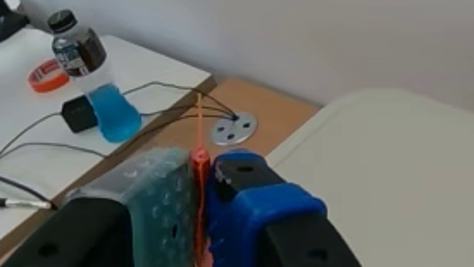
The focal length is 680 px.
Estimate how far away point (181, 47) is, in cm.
123.7
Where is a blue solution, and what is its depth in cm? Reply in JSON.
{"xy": [118, 119], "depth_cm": 107.8}
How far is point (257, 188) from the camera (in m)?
0.111
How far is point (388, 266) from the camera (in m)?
0.493
